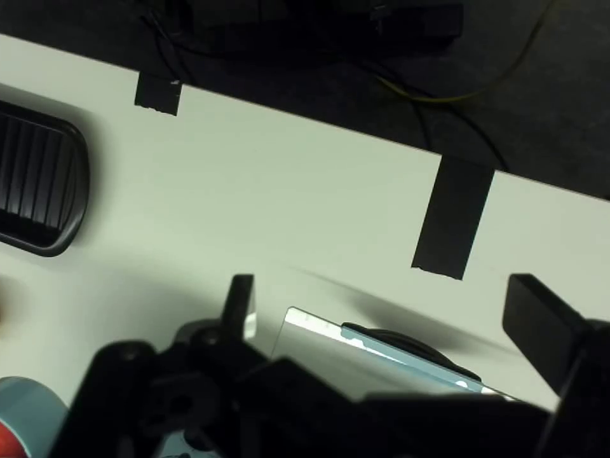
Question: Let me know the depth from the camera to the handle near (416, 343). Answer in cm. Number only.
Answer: 47.8

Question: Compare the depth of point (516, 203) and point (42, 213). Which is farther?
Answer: point (42, 213)

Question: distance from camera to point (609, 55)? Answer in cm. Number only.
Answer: 111.1

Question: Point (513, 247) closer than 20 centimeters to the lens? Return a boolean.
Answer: False

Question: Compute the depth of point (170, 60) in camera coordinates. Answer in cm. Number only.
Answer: 128.3

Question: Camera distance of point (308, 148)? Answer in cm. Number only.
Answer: 46.9

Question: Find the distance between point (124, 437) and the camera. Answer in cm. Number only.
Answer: 8.3

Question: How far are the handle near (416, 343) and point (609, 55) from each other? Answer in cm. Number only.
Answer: 101.0

